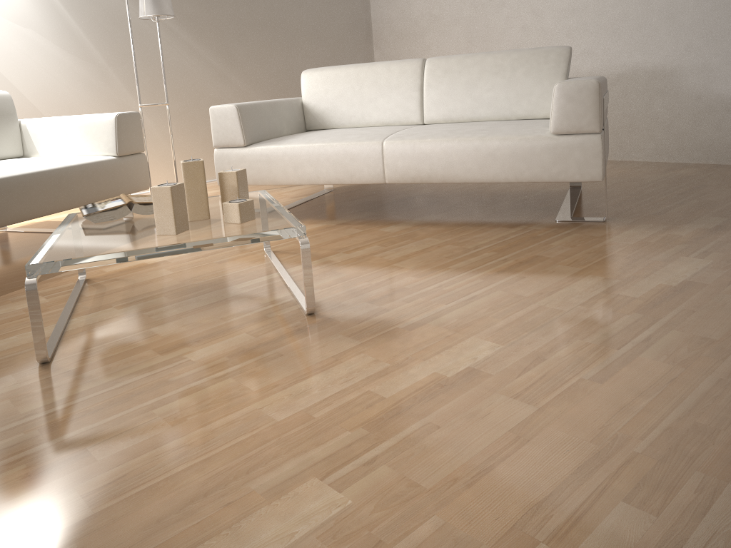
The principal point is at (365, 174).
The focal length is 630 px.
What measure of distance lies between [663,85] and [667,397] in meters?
3.13

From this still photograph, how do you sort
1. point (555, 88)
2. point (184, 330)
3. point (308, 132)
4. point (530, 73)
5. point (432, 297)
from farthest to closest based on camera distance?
1. point (308, 132)
2. point (530, 73)
3. point (555, 88)
4. point (432, 297)
5. point (184, 330)

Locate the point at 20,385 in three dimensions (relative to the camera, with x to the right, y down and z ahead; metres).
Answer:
(-0.79, 0.48, 1.43)

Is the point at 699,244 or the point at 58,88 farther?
the point at 58,88

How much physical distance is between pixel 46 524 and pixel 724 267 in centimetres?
183

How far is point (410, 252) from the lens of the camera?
2.30 metres

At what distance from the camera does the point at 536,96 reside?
3.00 metres

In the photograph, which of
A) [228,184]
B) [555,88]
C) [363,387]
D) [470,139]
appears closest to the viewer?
[363,387]

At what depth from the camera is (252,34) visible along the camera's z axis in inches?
189

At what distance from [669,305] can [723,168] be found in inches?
92.3

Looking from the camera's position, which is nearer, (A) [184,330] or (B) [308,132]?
(A) [184,330]

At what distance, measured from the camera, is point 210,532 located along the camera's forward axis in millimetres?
901

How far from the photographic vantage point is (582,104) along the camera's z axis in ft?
7.72

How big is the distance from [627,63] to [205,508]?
12.5ft

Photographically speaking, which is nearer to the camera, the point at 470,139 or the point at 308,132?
the point at 470,139

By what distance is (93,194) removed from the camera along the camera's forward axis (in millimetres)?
2788

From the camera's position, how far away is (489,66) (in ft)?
10.2

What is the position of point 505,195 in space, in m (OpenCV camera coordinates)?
(0.73, 0.11, 3.25)

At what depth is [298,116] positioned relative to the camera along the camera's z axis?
3446 millimetres

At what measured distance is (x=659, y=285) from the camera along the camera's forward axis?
5.78 feet

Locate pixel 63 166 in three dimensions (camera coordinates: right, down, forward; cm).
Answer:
(-129, -3, 266)

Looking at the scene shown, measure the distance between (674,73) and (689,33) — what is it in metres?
0.24

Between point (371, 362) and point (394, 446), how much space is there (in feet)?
1.11
